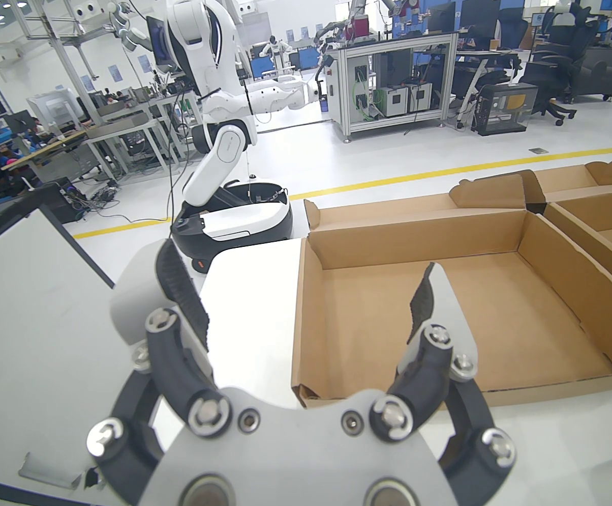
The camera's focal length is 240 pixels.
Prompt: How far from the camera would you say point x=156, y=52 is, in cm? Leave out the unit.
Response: 91.7

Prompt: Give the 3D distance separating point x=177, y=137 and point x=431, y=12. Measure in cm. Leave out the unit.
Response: 364.3

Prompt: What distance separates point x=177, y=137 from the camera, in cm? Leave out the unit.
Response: 326.3

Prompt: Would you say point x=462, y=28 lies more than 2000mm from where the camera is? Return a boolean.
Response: True

